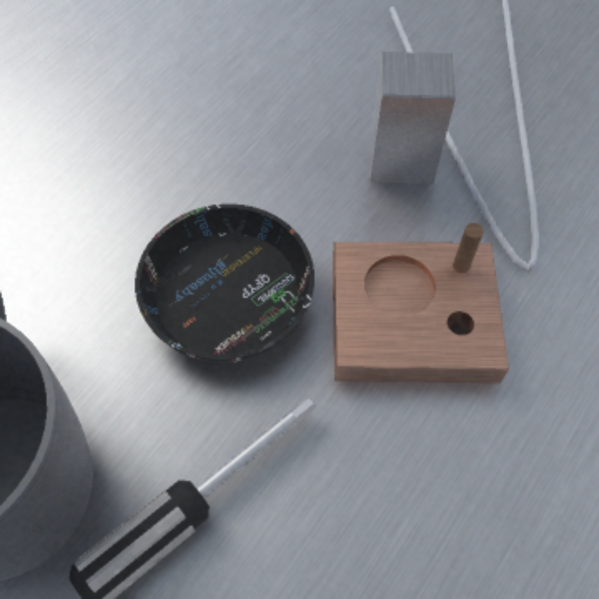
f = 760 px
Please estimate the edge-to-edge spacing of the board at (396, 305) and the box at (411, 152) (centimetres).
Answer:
Around 4 centimetres
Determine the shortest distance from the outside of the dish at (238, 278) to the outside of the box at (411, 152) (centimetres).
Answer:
Around 6 centimetres
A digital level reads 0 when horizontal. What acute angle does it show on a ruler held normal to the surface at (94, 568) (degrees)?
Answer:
Around 83 deg
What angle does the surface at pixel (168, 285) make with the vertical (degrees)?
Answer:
Around 90 deg
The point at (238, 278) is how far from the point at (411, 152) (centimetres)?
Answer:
Around 10 centimetres
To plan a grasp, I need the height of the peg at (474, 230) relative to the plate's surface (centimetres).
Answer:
Around 3 centimetres
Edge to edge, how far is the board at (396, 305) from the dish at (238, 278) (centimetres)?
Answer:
Around 1 centimetre
